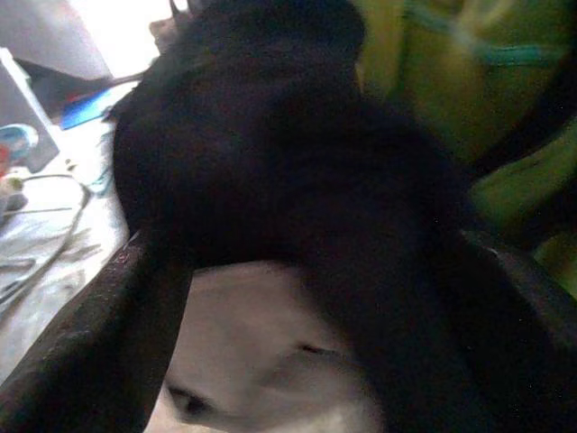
more remote of the spot at x=126, y=160 and the spot at x=530, y=399	The spot at x=126, y=160.
the spot at x=192, y=134 distance to camera	8 centimetres.
depth at the spot at x=45, y=271	112 centimetres.
